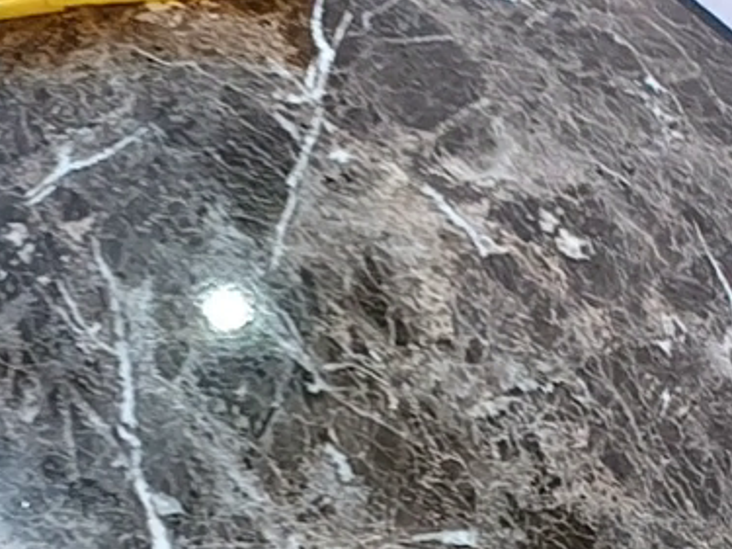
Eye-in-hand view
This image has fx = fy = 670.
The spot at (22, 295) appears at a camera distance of 27.9 cm.
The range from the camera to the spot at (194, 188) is 29.8 cm.
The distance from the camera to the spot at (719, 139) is 29.7 cm.
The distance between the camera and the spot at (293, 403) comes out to 25.1 cm.
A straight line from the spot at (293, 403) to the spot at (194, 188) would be 11.3 cm long.
